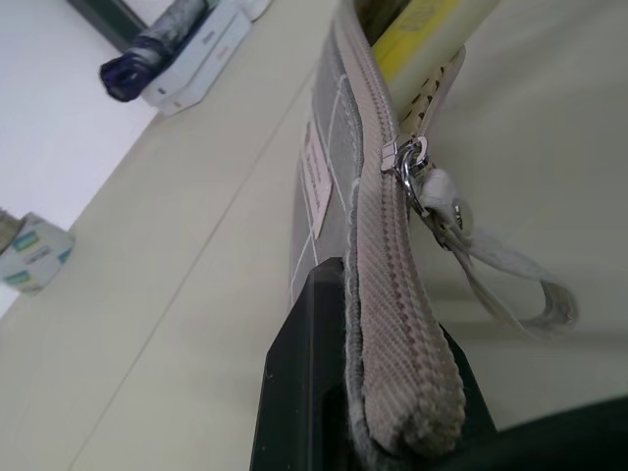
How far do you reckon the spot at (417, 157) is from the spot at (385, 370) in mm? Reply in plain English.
Close to 40 millimetres.
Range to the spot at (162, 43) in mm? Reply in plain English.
Approximately 526 millimetres.
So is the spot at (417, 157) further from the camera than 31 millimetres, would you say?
yes
